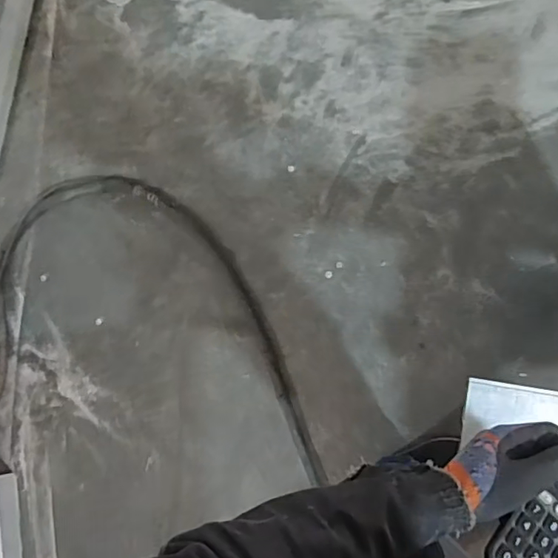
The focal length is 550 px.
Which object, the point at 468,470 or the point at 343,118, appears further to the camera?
the point at 343,118

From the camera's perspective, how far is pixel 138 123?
1711 mm

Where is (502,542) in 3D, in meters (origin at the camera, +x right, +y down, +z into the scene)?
(0.192, 0.227, 0.422)

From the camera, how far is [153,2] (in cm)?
176.5

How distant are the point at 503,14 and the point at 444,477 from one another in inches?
59.41

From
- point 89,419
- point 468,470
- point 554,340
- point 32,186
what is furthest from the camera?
point 32,186

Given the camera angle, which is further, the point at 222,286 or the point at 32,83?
the point at 32,83

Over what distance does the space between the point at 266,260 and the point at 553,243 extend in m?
0.763

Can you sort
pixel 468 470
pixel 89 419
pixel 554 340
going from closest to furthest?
pixel 468 470 < pixel 554 340 < pixel 89 419

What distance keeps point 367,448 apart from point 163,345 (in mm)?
648

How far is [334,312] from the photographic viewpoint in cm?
153.1

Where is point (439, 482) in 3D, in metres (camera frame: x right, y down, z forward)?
(0.143, 0.181, 0.449)

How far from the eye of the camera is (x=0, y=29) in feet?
5.853

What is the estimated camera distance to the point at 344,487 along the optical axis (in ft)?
1.490

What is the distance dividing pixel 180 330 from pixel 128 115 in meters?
0.636

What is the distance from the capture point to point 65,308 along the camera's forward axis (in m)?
1.633

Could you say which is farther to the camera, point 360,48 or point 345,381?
point 360,48

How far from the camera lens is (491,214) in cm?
140.4

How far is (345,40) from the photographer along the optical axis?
164.9 centimetres

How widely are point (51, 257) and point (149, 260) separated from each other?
287 millimetres

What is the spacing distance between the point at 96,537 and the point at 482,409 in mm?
1221

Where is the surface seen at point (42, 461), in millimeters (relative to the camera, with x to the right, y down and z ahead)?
(-673, 532, 1554)

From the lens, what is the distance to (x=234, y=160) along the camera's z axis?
1631 millimetres
